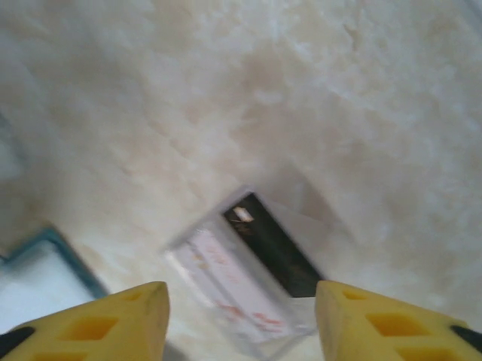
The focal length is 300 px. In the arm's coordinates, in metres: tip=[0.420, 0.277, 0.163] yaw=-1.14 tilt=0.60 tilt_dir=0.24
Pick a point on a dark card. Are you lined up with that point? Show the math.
Dark card: pixel (250, 219)
Where the gripper would land if lowered straight down: (220, 258)
Error right in the image ≈ 0.020 m
Error up in the image ≈ 0.026 m
Image right, in the arm's axes = (cos(yaw), sin(yaw)) = (cos(-1.14), sin(-1.14)) = (0.418, -0.909)
Image up, in the arm's axes = (-sin(yaw), cos(yaw)) = (0.909, 0.418)
Move = error right × image right + error up × image up = 0.020 × (0.418, -0.909) + 0.026 × (0.909, 0.418) = (0.032, -0.007) m
New position = tip + move = (0.420, 0.277) + (0.032, -0.007) = (0.452, 0.270) m
Distance to move = √(0.032² + (-0.007)²) = 0.033 m
Lined up (within 0.02 m)? 0.033 ≥ 0.02, so no
